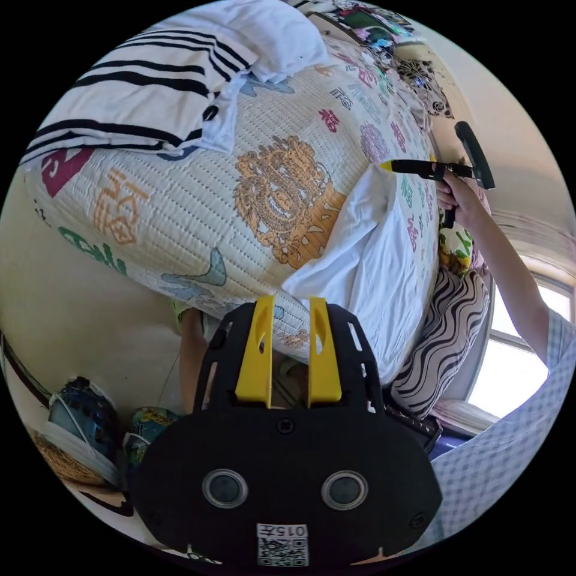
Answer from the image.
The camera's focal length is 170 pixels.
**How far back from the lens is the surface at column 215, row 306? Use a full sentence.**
As far as I can tell, the surface at column 215, row 306 is 0.23 metres from the camera.

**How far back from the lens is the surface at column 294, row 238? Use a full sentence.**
As far as I can tell, the surface at column 294, row 238 is 0.22 metres from the camera.

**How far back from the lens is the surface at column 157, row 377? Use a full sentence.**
As far as I can tell, the surface at column 157, row 377 is 0.58 metres from the camera.

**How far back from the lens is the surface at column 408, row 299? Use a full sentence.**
As far as I can tell, the surface at column 408, row 299 is 0.50 metres from the camera.

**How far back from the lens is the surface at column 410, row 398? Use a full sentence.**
As far as I can tell, the surface at column 410, row 398 is 0.69 metres from the camera.

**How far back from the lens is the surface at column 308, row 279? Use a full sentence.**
As far as I can tell, the surface at column 308, row 279 is 0.23 metres from the camera.

